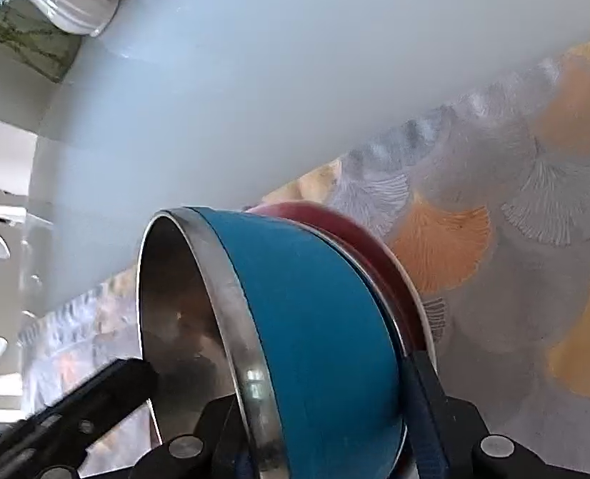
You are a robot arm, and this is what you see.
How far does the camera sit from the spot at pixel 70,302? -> 0.397 m.
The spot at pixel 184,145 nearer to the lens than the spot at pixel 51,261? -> Yes.
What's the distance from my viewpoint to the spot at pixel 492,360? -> 0.155 m.
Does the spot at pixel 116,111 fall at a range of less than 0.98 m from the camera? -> Yes.
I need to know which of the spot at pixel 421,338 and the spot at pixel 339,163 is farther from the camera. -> The spot at pixel 339,163.
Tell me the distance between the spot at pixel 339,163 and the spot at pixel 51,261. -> 0.394 m.
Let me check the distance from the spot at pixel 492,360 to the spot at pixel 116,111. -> 0.428 m.
